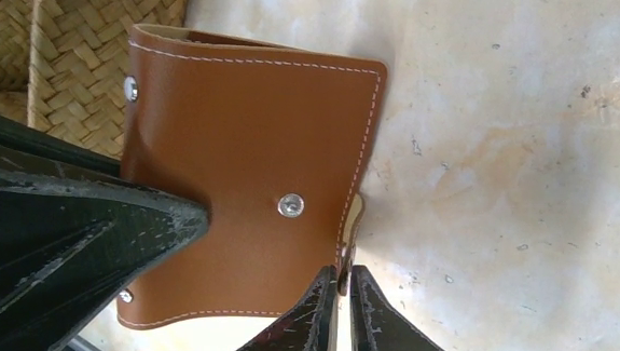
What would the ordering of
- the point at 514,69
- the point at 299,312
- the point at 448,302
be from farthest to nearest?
1. the point at 448,302
2. the point at 514,69
3. the point at 299,312

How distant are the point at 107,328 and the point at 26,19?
20.5cm

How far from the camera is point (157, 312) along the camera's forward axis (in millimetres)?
167

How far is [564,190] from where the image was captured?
0.417 ft

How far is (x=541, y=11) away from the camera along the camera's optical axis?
125 millimetres

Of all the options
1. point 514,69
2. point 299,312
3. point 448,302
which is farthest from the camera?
point 448,302

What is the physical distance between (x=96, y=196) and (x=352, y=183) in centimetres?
8.2

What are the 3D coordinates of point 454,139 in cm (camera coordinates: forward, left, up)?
(14.7, -4.7, 1.1)

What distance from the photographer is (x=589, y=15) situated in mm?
118

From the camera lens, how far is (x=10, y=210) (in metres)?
0.106

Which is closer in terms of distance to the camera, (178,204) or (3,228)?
(3,228)

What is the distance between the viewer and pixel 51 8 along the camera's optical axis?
7.06 inches

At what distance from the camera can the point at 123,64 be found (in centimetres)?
20.8

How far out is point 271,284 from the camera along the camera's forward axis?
0.176 meters

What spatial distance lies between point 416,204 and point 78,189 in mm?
102

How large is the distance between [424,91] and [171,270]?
0.103 meters

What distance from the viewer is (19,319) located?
118 mm

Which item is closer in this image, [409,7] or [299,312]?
[299,312]

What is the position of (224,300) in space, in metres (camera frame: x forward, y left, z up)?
(0.176, 0.032, -0.047)

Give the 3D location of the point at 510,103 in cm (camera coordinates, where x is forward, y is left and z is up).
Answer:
(13.4, -5.9, 2.1)

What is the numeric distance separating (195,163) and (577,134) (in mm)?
110

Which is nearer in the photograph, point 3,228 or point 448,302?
point 3,228
